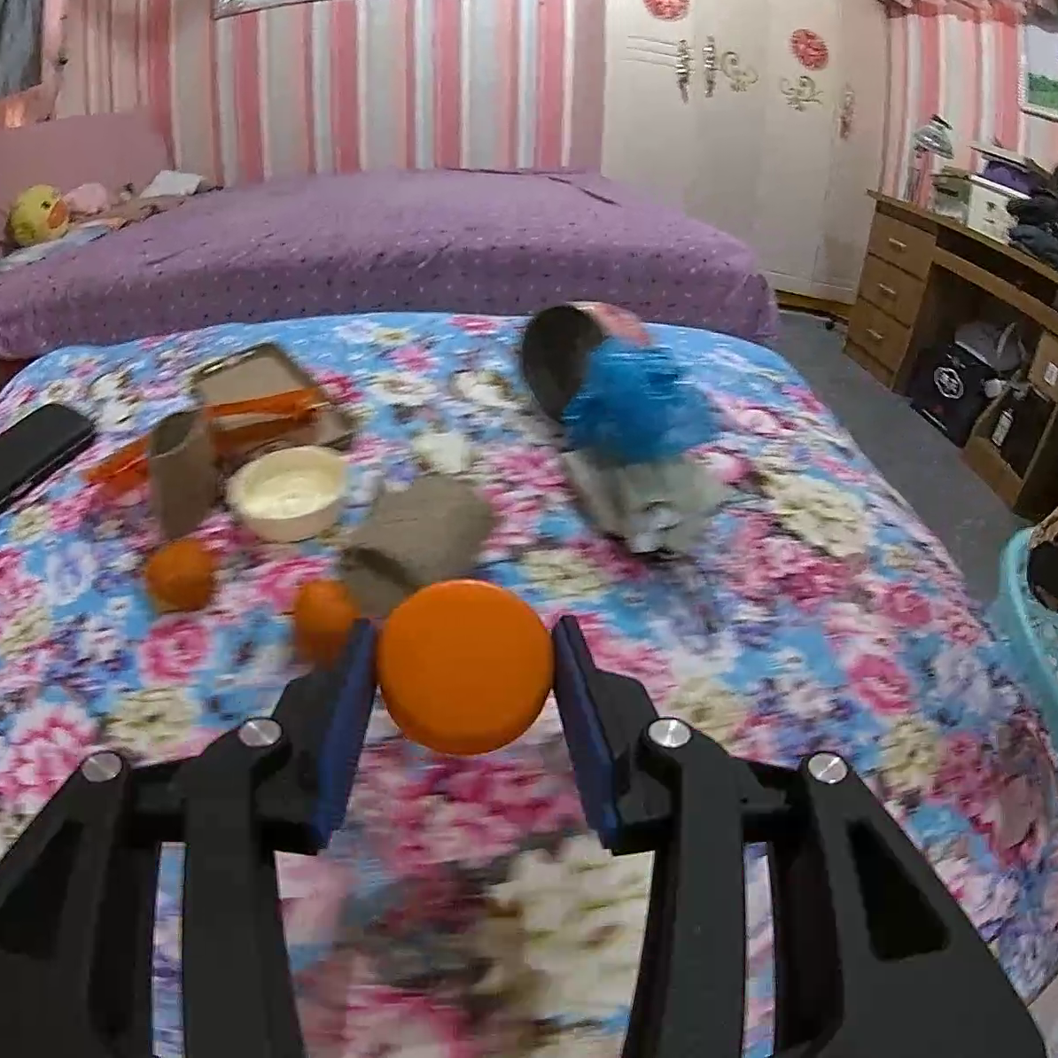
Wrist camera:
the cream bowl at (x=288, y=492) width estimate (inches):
2.4
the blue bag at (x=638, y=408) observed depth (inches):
9.1
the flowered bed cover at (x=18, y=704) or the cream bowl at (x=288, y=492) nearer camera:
flowered bed cover
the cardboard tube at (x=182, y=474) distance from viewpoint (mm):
237
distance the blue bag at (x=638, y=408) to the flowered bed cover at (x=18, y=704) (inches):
12.0
